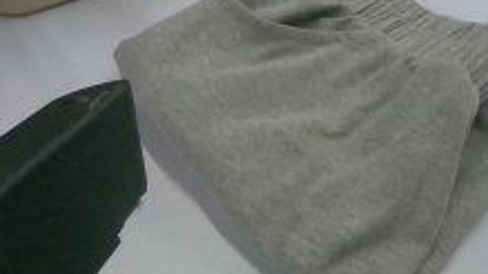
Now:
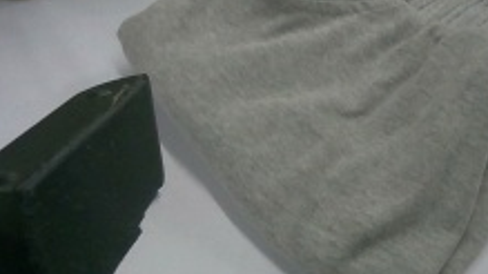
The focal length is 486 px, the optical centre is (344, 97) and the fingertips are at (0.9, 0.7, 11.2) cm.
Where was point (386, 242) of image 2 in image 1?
[362, 251]
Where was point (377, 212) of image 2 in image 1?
[355, 225]
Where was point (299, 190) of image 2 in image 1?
[284, 203]
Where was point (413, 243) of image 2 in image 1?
[386, 253]
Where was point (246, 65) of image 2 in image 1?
[236, 88]
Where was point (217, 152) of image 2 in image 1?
[208, 167]
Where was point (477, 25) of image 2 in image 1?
[448, 57]
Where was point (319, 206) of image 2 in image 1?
[302, 218]
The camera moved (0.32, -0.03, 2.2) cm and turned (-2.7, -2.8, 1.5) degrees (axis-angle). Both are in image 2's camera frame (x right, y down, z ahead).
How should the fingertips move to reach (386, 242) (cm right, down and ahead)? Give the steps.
In image 1: (362, 251)
Lens distortion: small
Corrected for the turn = (362, 251) rotated by (2.7, 2.8, -1.5) degrees = (389, 226)
Shift in y = 226 - 242 = -16 px
Pixels from centre = 226 - 97 = 129 px
Depth = (focal length · move down - pixels from centre · move ahead) / shift = (486 · (-0.03) - 129 · 2.2) / (-16) = (-14.58 - 283.8) / (-16) = -298.38 / (-16) = 18.6 cm
Right of the camera = (x - centre x) · depth / focal length = (386 - 344) · 18.6 / 486 = 1.6 cm
Down from the camera = (y - centre y) · depth / focal length = (242 - 97) · 18.6 / 486 = 5.5 cm
Offset = (right, down, depth) - fingertips = (1.6, 5.5, 18.6) - (0.9, 0.7, 11.2) = (0.7, 4.8, 7.4) cm
Is that point where the fingertips would close? no
